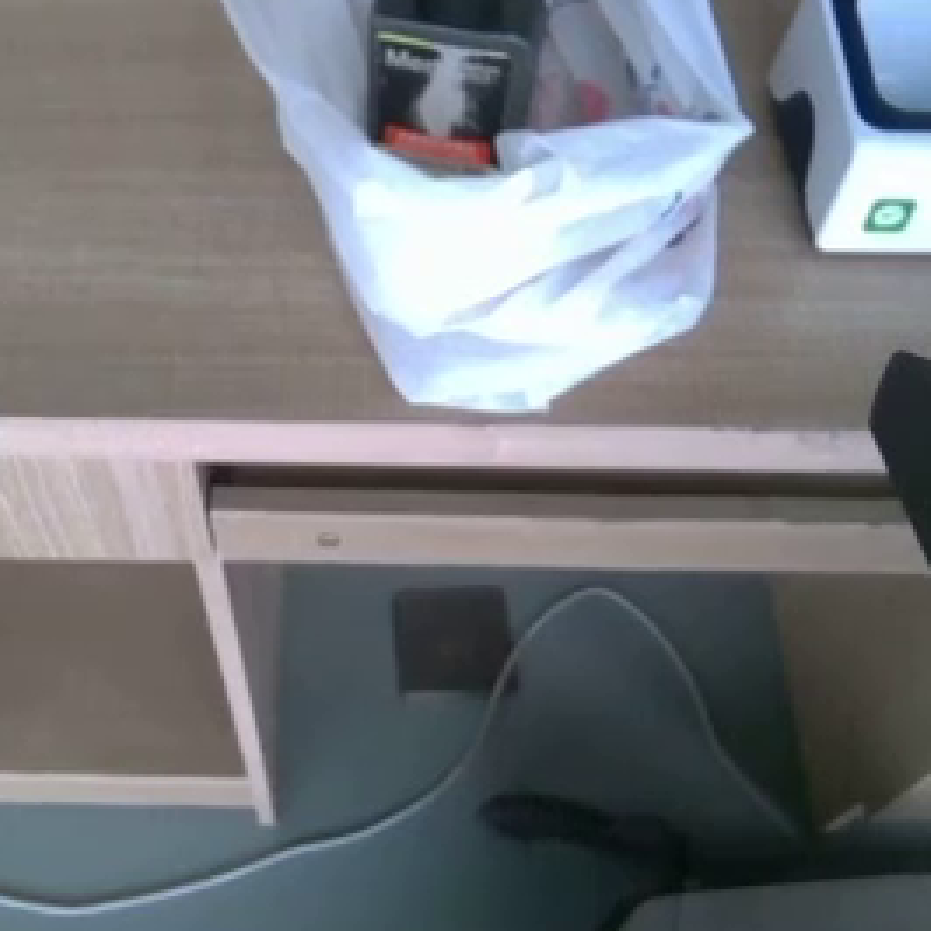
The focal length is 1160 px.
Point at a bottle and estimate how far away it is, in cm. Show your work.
Pixel: (456, 22)
Edge pixels: (372, 25), (543, 33)
Size in the image = sqrt((543 - 372)^2 + (33 - 25)^2) = 171 px
Physical size ≈ 6.1 cm
Depth = focal length * physical size / size in the image = 1160 * 6.1 / 171 = 41.4 cm
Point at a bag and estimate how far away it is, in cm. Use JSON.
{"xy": [526, 271], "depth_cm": 38.6}
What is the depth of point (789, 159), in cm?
49.6
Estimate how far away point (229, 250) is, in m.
0.482
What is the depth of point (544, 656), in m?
1.127
